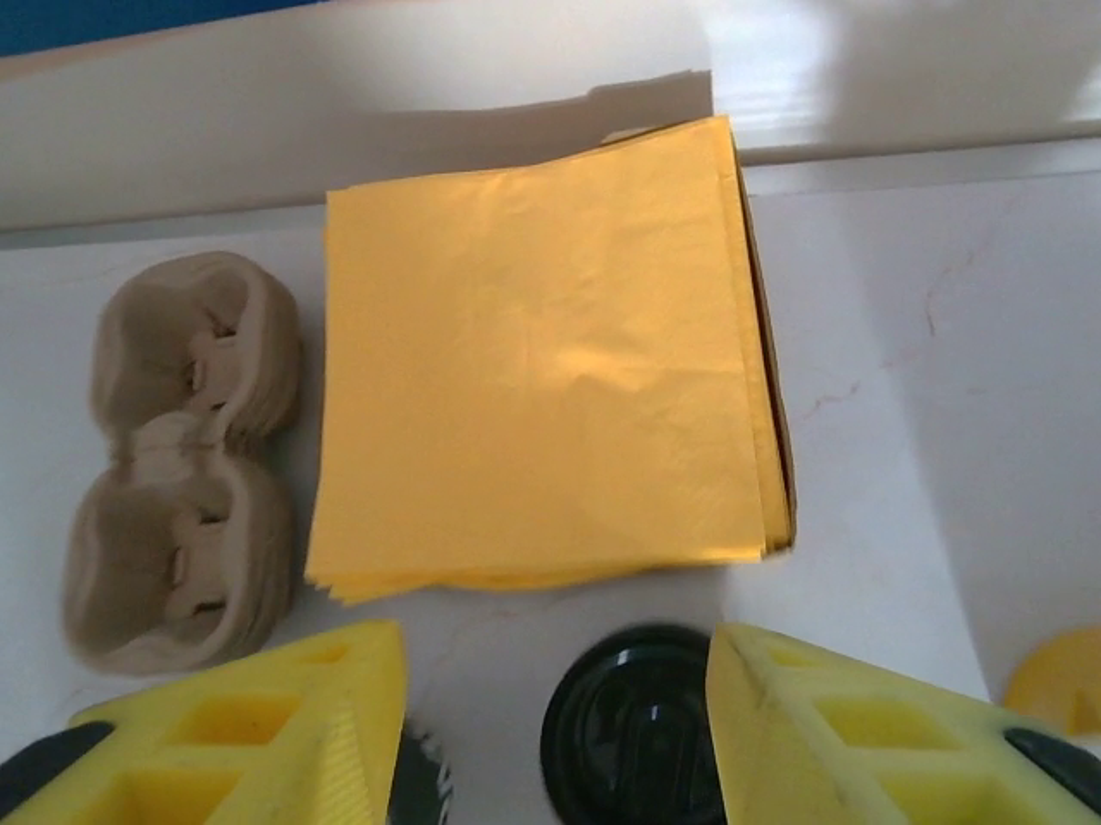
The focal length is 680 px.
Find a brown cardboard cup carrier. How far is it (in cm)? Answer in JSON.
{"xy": [178, 566], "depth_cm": 35.8}
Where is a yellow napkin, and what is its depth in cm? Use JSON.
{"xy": [553, 416], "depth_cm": 30.5}
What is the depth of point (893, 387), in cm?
32.6
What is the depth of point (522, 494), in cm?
29.8
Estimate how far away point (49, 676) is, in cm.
39.3
